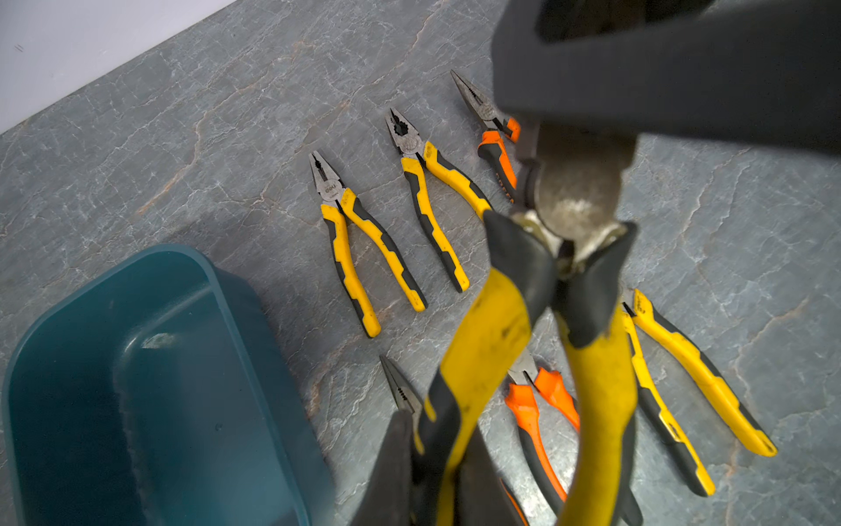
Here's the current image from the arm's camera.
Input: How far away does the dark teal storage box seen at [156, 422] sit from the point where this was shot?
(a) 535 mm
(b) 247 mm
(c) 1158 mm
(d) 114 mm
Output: (b) 247 mm
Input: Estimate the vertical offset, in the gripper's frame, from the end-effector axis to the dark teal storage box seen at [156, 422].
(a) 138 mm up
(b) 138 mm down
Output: (b) 138 mm down
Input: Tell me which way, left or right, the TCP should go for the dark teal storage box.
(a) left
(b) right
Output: (a) left
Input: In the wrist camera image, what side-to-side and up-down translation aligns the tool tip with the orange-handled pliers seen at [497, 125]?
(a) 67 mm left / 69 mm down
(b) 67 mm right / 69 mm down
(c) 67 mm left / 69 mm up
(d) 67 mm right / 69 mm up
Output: (d) 67 mm right / 69 mm up
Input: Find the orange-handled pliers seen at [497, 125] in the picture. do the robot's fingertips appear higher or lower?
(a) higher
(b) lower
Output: (b) lower
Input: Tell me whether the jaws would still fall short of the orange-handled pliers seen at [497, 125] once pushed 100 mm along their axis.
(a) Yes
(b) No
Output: (a) Yes
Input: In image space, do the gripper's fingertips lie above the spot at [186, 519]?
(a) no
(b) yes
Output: (b) yes
